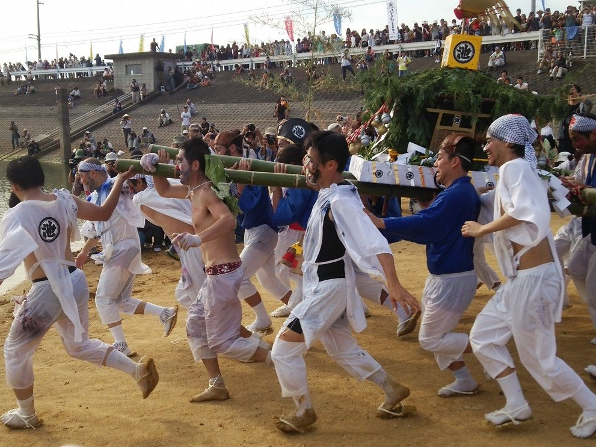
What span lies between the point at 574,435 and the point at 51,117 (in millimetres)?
43139

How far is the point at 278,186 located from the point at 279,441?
2.14 m

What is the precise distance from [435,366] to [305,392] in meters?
1.70

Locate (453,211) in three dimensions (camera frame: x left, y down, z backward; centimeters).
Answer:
(-110, -9, -492)

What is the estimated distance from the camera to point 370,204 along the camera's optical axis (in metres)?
7.16

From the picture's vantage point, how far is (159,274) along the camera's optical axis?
437 inches

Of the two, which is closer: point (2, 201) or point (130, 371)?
point (130, 371)

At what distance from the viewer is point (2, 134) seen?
43486mm

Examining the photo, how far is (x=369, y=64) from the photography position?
27.7 metres

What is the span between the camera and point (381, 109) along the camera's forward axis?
293 inches

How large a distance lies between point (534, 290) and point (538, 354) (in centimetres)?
40

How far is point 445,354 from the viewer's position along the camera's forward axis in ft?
16.6

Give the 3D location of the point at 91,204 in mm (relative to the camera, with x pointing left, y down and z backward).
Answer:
(1624, -146, -5399)

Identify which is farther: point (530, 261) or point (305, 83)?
point (305, 83)

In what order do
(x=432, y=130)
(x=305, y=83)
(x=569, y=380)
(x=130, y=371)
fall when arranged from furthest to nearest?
(x=305, y=83), (x=432, y=130), (x=130, y=371), (x=569, y=380)

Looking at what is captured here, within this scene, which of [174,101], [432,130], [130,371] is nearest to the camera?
[130,371]

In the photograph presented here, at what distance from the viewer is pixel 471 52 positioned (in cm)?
731

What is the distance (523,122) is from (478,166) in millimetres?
1936

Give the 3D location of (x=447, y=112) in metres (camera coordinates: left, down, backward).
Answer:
(-1.51, -1.11, -6.96)

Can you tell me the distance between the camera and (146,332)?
25.5 ft

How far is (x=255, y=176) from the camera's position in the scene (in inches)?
230

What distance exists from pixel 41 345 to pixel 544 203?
5.59m

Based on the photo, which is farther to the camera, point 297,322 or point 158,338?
point 158,338
